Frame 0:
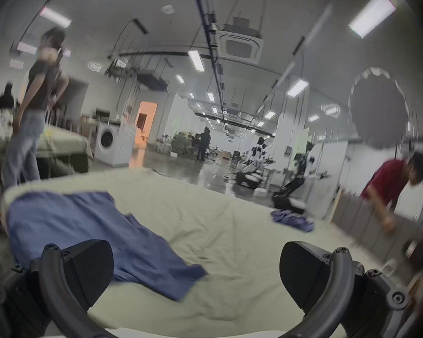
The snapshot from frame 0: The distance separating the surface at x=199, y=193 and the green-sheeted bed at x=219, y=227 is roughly 43.4 centimetres.
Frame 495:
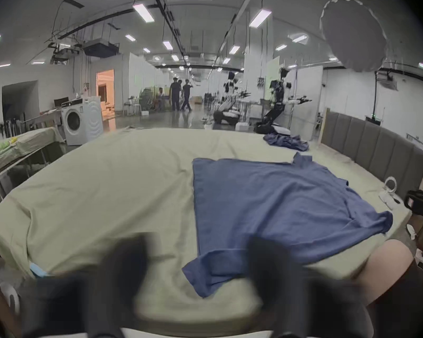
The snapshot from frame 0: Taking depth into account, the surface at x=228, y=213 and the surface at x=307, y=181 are 373.3 centimetres apart.
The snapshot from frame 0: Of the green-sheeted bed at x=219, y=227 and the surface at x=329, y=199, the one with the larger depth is the surface at x=329, y=199.
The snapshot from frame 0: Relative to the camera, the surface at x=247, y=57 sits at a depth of 298.7 centimetres.
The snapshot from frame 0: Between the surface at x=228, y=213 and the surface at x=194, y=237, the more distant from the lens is the surface at x=228, y=213.
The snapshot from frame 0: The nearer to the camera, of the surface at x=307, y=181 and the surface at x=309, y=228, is the surface at x=309, y=228.
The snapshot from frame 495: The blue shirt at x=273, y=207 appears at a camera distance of 34.4 centimetres.
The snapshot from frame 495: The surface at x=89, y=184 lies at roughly 34.7 centimetres from the camera.
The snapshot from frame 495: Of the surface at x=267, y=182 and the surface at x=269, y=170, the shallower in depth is the surface at x=267, y=182.
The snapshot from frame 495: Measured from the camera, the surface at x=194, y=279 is 17.9 centimetres away.
